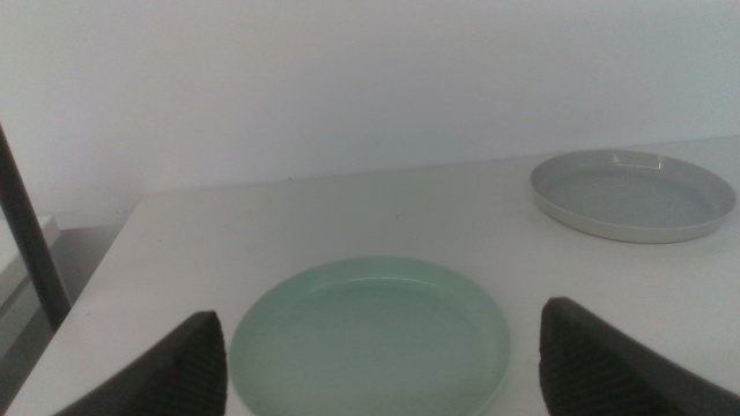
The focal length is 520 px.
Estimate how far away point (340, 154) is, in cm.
64.7
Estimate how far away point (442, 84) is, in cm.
61.9
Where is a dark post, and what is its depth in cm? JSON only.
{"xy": [29, 231], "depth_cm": 40.7}
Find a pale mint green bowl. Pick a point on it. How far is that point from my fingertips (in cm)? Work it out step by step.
Where the fingertips would meet: at (392, 336), depth ~ 11.9 cm
Pale mint green bowl: at (370, 335), depth ~ 37.8 cm
Ahead = object depth - fingertip depth = 37.8 - 11.9 = 25.9 cm
Right of the fingertips ~ -0.7 cm
Down from the fingertips ~ 6.2 cm
Straight-line distance = sqrt(ahead**2 + right**2 + down**2) = sqrt(25.9**2 + (-0.7)**2 + 6.2**2) = 26.6 cm
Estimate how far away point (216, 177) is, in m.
0.647
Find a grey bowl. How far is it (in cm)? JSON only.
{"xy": [633, 193], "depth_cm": 56.8}
